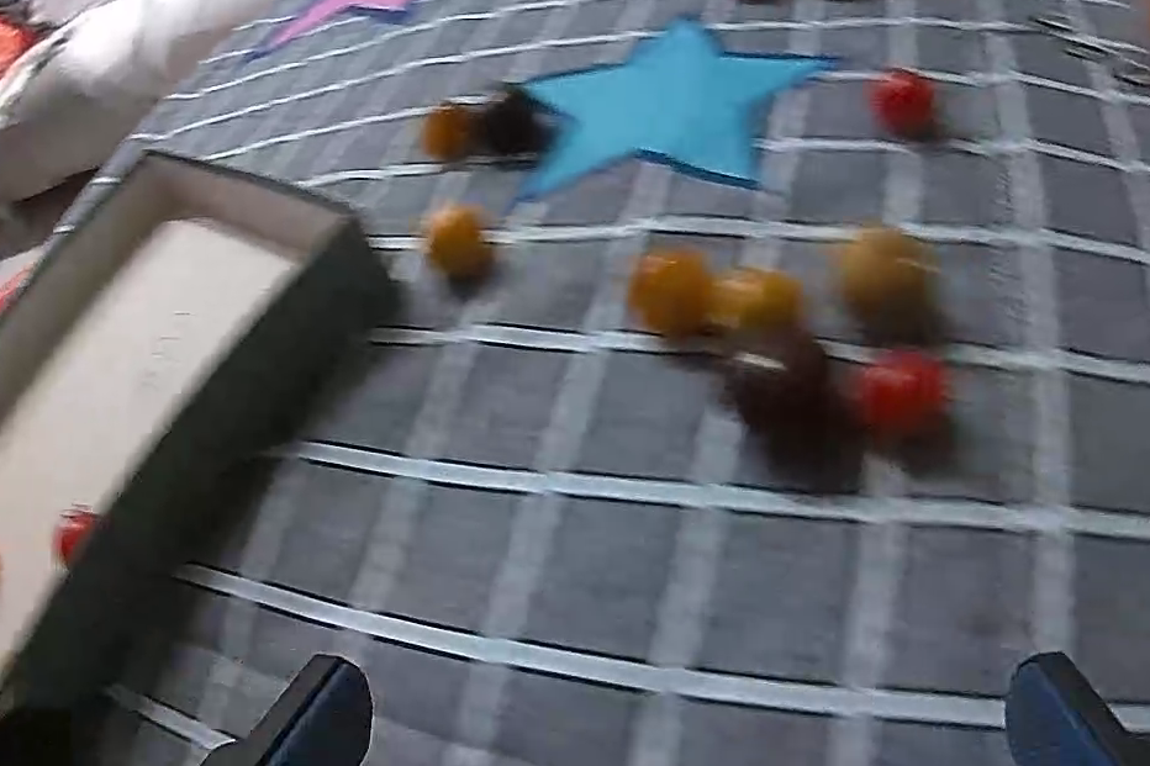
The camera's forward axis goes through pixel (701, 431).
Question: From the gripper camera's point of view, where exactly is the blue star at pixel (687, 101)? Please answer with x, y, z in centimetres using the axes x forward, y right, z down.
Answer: 25.3, 0.1, -12.4

